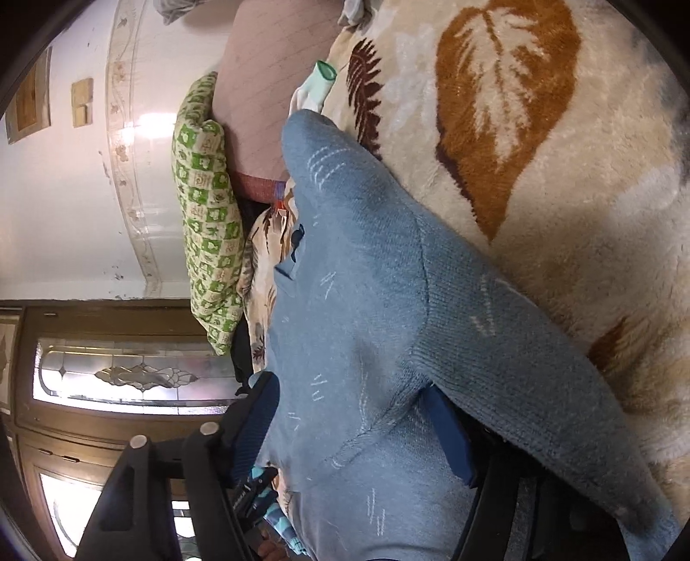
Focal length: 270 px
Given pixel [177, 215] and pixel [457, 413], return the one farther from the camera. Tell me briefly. Pixel [177, 215].
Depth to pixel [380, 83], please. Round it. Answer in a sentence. I'd say 17 cm.
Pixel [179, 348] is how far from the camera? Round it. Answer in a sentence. The depth is 114 cm.
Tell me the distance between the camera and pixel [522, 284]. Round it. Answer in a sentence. Pixel [522, 284] sits about 9 cm away.
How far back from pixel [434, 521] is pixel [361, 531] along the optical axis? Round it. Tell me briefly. Estimated 7 cm.
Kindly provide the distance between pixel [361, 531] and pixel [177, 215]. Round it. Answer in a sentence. My estimate is 114 cm.
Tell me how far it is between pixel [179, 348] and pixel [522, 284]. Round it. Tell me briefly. 143 cm or so.
